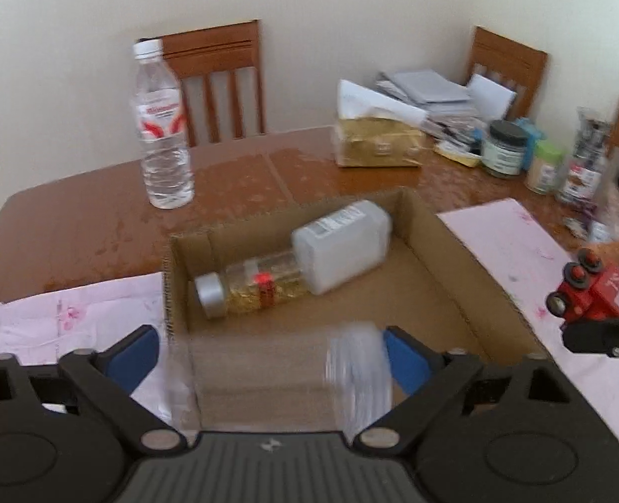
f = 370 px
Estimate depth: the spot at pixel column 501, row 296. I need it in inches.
10.4 in.

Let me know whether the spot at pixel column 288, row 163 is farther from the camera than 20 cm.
Yes.

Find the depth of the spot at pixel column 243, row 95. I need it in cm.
114.0 cm.

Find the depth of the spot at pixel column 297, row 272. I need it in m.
0.329 m.

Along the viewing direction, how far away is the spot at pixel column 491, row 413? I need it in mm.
66 mm.

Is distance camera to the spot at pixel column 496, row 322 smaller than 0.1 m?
No.

